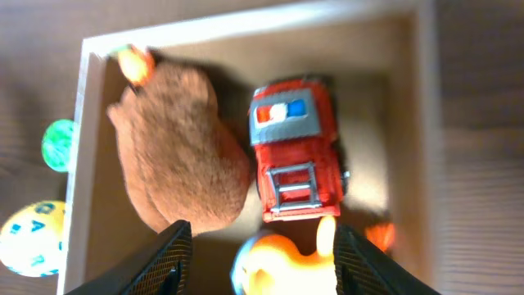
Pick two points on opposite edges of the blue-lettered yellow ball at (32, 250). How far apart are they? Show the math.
True size: about 5.9 cm
Endpoints: (32, 204), (32, 276)
Size in the image = 276 - 204 = 72 px
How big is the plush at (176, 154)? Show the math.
True size: about 9.4 cm
Endpoints: (142, 85), (213, 229)
Size in the image = sqrt((213 - 142)^2 + (229 - 85)^2) = 161 px
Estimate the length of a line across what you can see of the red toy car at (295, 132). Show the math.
True size: about 8.2 cm
Endpoints: (288, 80), (308, 218)
Size in the image = sqrt((308 - 288)^2 + (218 - 80)^2) = 139 px
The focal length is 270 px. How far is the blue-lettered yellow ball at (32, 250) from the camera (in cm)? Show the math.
Distance from the camera = focal length * true size / size in the image = 270 * 5.9 / 72 = 22.1 cm
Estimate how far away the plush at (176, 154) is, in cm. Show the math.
Distance from the camera = focal length * true size / size in the image = 270 * 9.4 / 161 = 15.8 cm
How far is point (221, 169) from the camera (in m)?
0.152
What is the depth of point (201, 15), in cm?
26.2
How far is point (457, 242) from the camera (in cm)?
18.2
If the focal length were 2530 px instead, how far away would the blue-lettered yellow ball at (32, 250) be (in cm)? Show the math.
Distance from the camera = focal length * true size / size in the image = 2530 * 5.9 / 72 = 207.3 cm
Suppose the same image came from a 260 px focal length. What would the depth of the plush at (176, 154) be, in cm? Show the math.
Distance from the camera = focal length * true size / size in the image = 260 * 9.4 / 161 = 15.2 cm
